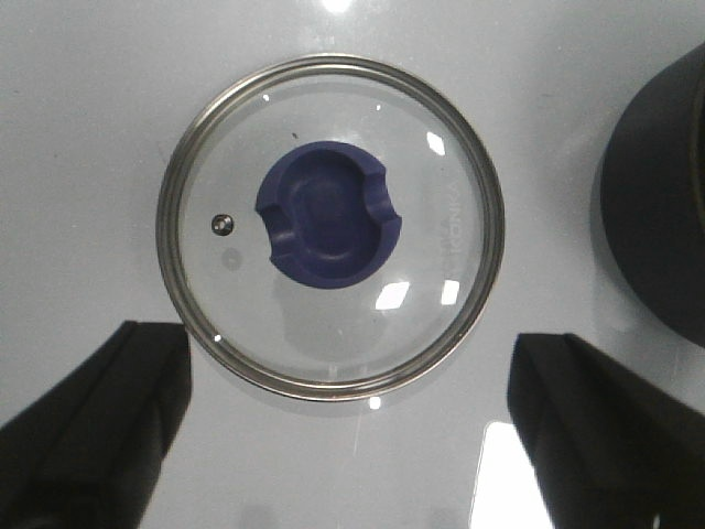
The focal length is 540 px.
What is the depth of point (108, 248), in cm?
27.8
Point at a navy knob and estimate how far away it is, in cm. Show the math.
Location: (326, 212)
Endpoints: (305, 144), (350, 284)
Apparent size = √((350 - 305)² + (284 - 144)²) = 147 px
True size ≈ 6.2 cm
Distance from the camera = focal length · true size / apparent size = 540 · 6.2 / 147 = 22.8 cm
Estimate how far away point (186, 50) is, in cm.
28.9
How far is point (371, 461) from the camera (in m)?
0.27
